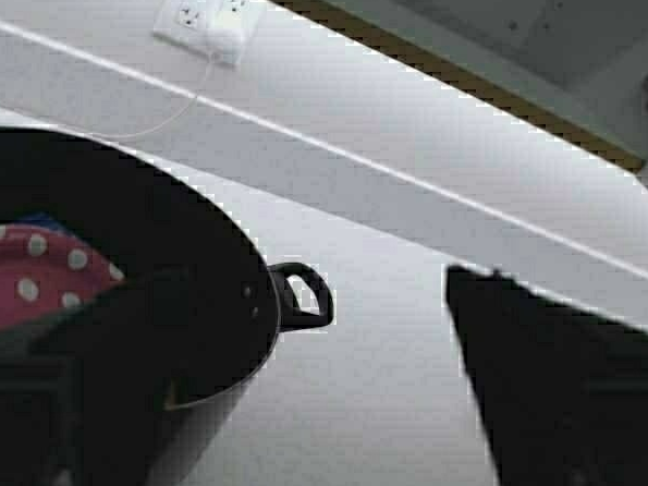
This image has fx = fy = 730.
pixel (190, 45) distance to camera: 798 millimeters
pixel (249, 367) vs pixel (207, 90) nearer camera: pixel (249, 367)
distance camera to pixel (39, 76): 769 millimeters
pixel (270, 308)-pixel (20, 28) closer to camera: pixel (270, 308)
